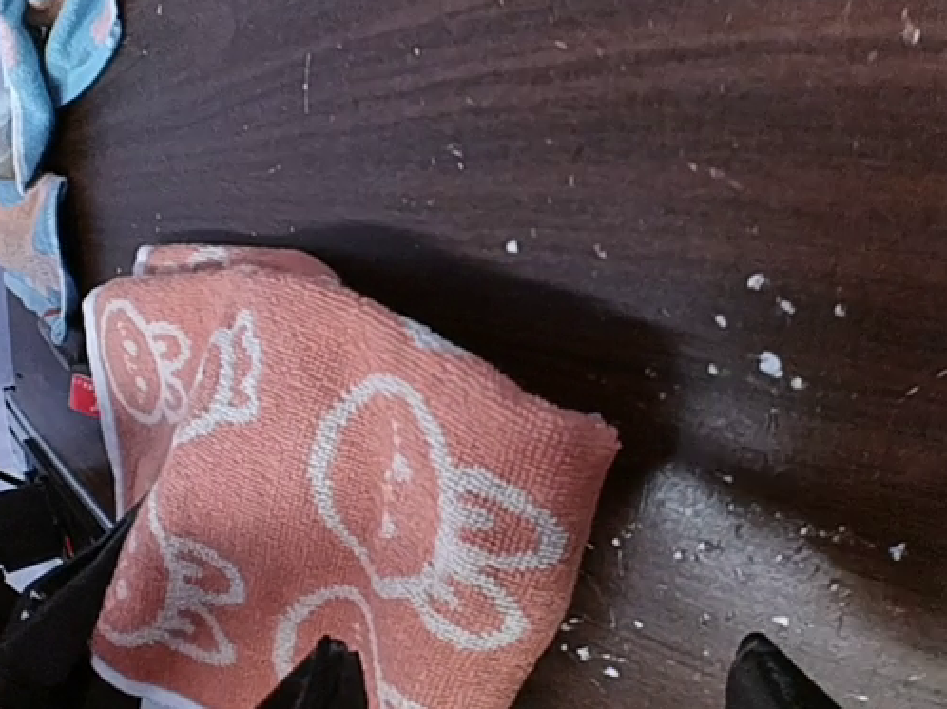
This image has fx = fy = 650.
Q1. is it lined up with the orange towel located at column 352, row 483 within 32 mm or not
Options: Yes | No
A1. No

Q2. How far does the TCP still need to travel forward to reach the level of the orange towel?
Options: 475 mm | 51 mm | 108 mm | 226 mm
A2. 51 mm

